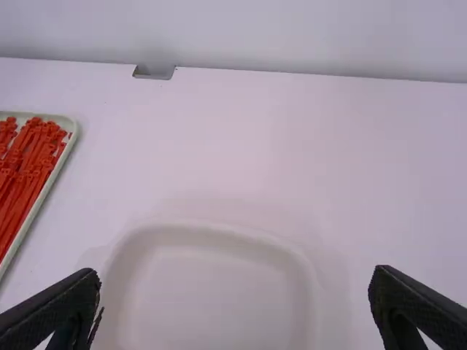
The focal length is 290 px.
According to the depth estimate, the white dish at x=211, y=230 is twenty-seven centimetres from the camera.
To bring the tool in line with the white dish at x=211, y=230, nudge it left.
